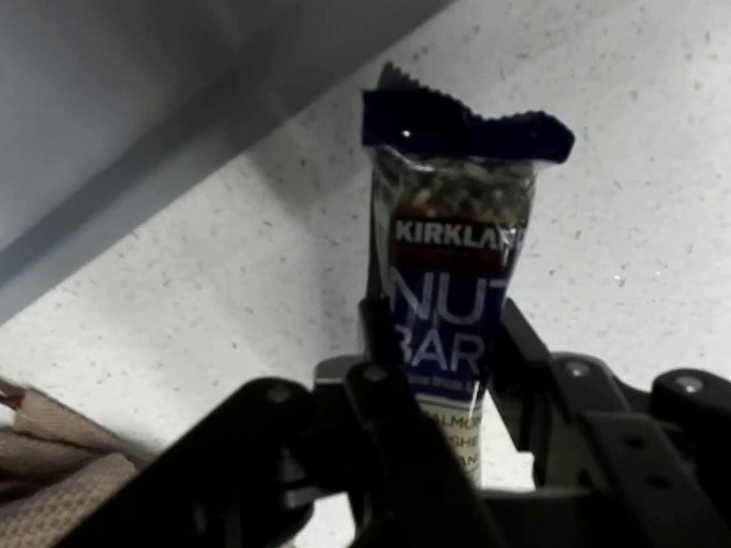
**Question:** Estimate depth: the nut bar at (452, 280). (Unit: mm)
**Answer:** 147 millimeters.

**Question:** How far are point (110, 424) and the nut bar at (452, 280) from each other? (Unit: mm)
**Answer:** 207 millimeters.

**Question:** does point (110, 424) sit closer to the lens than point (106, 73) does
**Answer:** No.

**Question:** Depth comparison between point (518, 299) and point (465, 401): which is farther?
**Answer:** Point (518, 299).

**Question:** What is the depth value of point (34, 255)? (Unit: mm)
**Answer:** 229 millimeters.

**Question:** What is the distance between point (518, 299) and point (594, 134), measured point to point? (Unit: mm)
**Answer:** 63 millimeters.

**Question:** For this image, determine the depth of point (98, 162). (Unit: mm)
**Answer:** 220 millimeters.

